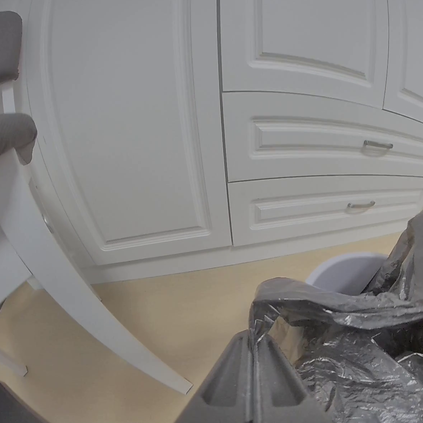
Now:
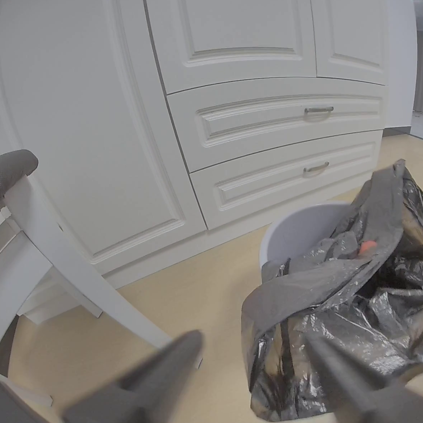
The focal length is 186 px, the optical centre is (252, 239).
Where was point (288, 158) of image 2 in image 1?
[335, 189]
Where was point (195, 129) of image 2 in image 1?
[246, 136]
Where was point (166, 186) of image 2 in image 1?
[200, 190]
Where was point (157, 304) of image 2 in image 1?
[160, 310]
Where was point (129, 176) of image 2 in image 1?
[163, 171]
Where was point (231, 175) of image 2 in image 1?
[272, 195]
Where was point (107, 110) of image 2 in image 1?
[155, 94]
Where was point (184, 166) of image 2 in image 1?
[224, 174]
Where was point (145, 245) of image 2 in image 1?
[163, 246]
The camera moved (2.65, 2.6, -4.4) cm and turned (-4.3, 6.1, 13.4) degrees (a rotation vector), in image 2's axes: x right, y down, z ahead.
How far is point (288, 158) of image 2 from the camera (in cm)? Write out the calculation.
In image 1: (335, 189)
Lens distortion: too large to triangulate
Depth ≈ 51.4 cm
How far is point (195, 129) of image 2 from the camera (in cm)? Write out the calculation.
In image 1: (246, 136)
Lens distortion: too large to triangulate
Depth ≈ 36.3 cm
